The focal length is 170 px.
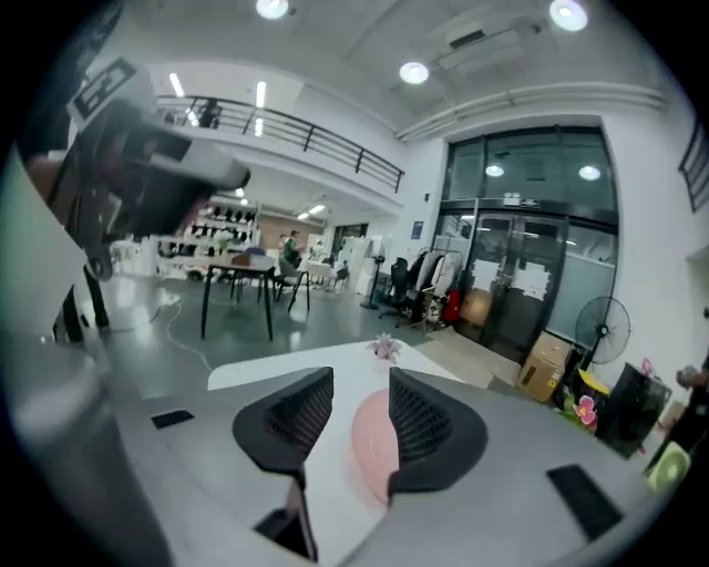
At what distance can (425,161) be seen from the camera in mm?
3955

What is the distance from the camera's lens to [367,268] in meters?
4.928

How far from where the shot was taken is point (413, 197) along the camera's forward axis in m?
4.341

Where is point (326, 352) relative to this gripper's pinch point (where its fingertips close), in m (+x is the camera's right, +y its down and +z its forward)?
(-0.095, 0.153, 0.386)

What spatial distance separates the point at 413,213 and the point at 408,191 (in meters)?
0.840

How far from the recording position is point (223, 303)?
2193 mm

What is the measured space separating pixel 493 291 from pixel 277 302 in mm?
4205

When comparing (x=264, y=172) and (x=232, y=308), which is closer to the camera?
(x=232, y=308)

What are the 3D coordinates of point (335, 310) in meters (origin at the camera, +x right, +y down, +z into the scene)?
(-0.472, 0.484, 3.243)

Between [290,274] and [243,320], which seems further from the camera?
[290,274]

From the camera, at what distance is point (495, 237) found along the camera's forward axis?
281.8 centimetres

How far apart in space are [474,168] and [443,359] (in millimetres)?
4414

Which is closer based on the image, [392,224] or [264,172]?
[264,172]

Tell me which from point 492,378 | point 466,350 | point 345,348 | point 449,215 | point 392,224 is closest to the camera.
point 345,348

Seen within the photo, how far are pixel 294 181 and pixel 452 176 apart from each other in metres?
4.156

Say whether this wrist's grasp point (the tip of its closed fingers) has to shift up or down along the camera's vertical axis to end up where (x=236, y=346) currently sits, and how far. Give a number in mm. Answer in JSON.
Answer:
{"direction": "down", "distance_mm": 569}

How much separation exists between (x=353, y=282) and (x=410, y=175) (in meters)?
3.907

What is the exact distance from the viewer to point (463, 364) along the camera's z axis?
2119mm

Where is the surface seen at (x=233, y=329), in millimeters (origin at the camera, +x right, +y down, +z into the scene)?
(-1515, 524, 1711)

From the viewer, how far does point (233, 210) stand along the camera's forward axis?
327.8 cm

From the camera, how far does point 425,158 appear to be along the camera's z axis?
12.946 feet

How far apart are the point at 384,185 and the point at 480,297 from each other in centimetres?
393.8

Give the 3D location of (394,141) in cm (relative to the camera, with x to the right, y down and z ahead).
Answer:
(112.3, -456.9, 427.1)

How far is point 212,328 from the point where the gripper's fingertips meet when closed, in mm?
2267

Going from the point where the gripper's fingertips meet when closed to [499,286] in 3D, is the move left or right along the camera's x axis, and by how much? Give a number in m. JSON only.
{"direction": "right", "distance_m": 2.748}

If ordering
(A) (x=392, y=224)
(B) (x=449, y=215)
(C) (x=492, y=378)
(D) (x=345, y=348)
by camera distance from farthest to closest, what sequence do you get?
(A) (x=392, y=224) → (B) (x=449, y=215) → (C) (x=492, y=378) → (D) (x=345, y=348)

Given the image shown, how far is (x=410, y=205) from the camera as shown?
4433 millimetres
